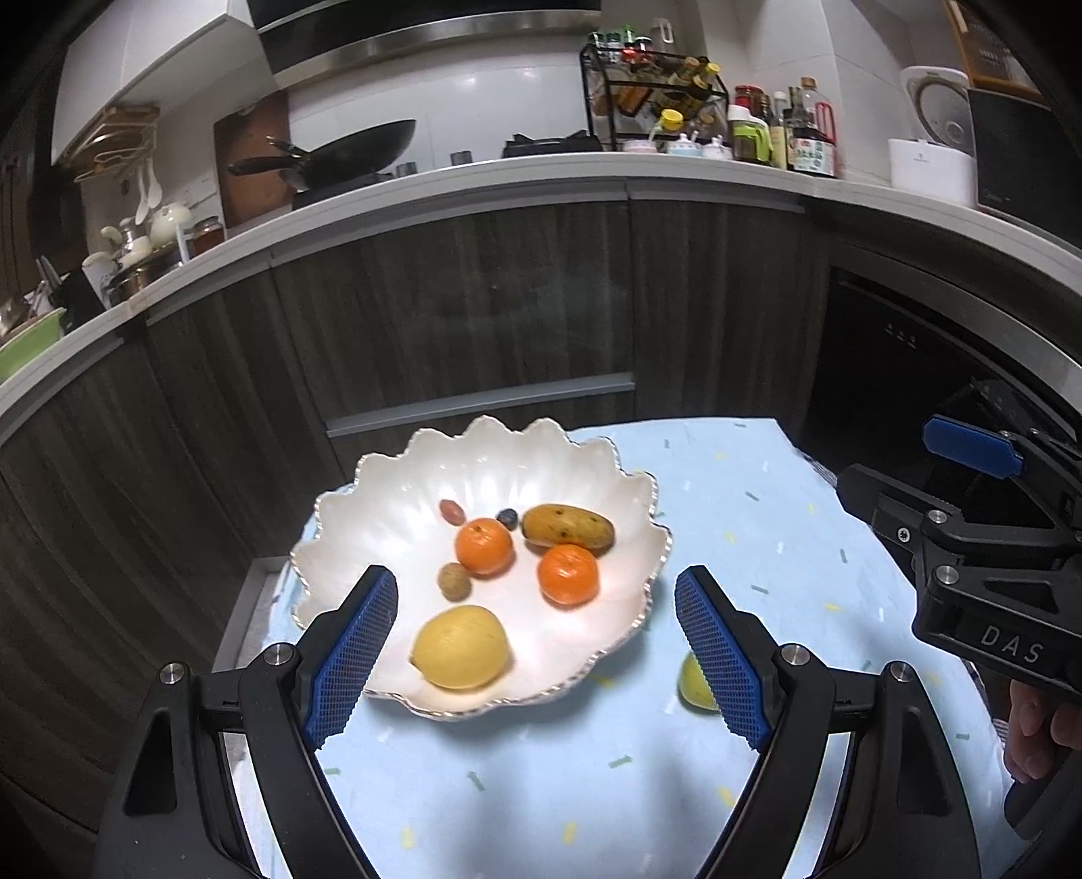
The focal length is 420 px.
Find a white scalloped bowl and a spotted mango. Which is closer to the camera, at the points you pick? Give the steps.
White scalloped bowl: pixel (378, 500), depth: about 36.5 cm
Spotted mango: pixel (568, 527), depth: about 30.9 cm
Comparison: 30.9 < 36.5
Closer to the camera: spotted mango
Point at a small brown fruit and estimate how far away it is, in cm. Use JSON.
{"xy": [453, 581], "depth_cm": 30.0}
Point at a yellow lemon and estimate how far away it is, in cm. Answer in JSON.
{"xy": [460, 646], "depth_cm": 22.7}
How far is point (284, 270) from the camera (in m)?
0.54
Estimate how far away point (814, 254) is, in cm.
59.2
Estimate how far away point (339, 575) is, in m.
0.30
